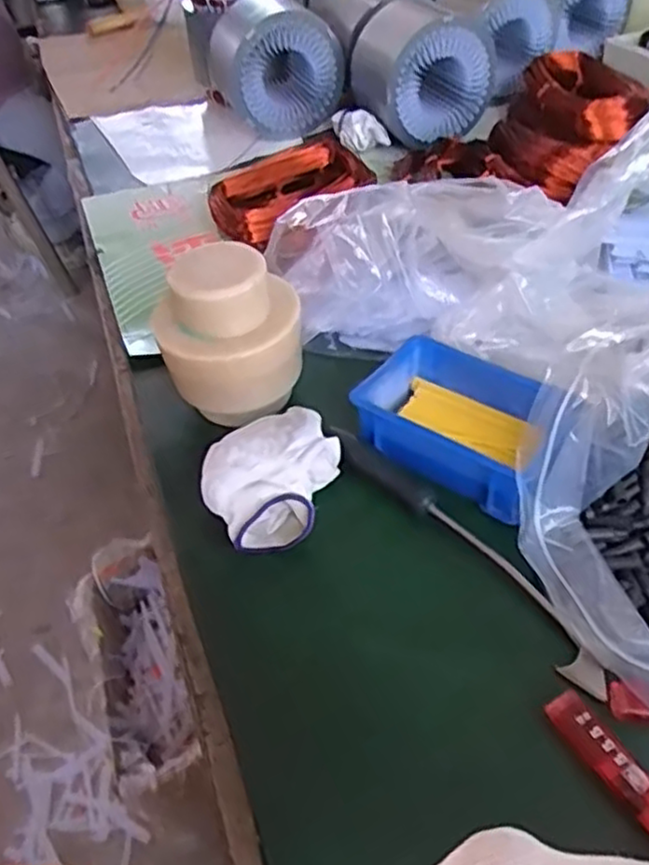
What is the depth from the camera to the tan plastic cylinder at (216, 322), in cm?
55.7
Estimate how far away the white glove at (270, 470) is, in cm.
50.3
